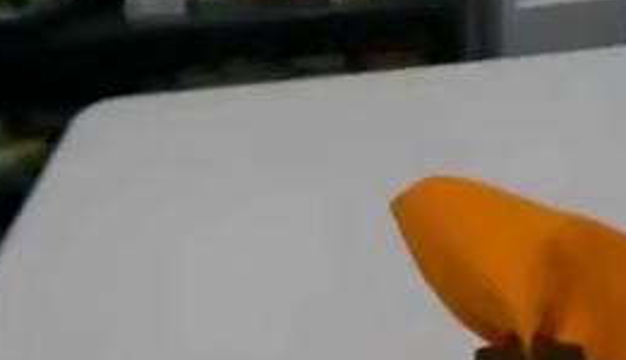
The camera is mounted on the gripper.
depth to pixel x=289, y=20: 170.5 centimeters
depth of pixel x=507, y=306: 24.3 centimeters
range to pixel x=255, y=15: 173.2 centimeters
distance pixel x=205, y=274 to pixel x=289, y=20: 130.2 centimeters
depth at pixel x=610, y=145: 50.4 centimeters
distance from camera to pixel x=25, y=327: 45.2 centimeters
range to pixel x=173, y=358: 41.0 centimeters
